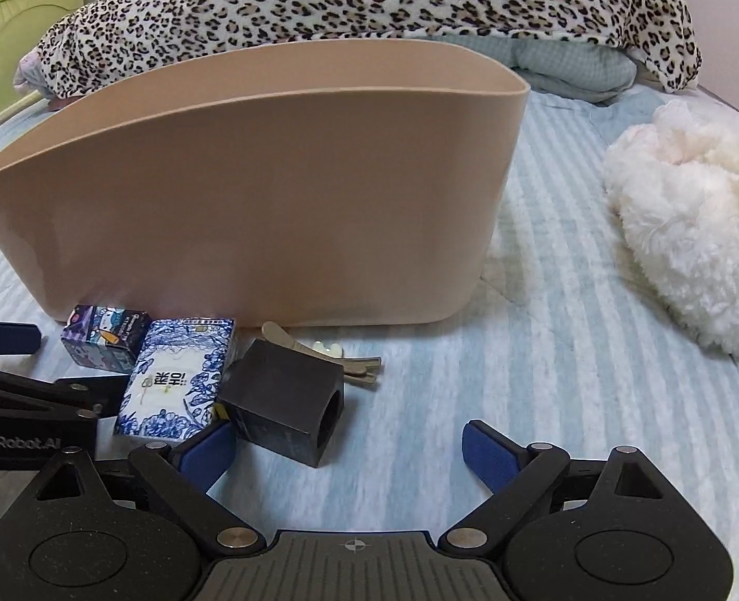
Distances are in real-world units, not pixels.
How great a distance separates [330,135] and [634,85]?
77.5cm

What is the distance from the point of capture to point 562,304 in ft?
0.670

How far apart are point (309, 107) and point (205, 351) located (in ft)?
0.356

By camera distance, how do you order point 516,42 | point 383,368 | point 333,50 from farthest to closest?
1. point 516,42
2. point 333,50
3. point 383,368

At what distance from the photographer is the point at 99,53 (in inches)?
22.22

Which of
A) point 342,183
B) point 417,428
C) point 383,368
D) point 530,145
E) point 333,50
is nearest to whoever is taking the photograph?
point 342,183

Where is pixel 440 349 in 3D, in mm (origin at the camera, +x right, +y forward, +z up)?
(34, 185, -23)

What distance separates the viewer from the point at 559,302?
205 millimetres

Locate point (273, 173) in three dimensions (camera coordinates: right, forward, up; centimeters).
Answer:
(-3.1, 12.1, 4.2)

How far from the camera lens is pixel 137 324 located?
165mm

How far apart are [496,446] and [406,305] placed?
80mm

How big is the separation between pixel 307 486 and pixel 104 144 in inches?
5.87

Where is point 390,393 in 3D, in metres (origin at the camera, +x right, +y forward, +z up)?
(0.010, 0.169, -0.041)

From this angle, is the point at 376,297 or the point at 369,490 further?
the point at 376,297

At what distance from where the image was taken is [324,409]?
133 millimetres

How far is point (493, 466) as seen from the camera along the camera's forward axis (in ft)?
0.361

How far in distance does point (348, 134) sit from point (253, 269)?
6.9 cm

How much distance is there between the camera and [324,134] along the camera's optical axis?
0.112 meters

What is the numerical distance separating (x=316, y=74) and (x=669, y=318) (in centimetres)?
30.3

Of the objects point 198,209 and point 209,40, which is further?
point 209,40

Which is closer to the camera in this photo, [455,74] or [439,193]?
[439,193]

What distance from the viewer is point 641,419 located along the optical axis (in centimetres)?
15.3

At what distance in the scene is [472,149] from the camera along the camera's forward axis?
0.392 feet
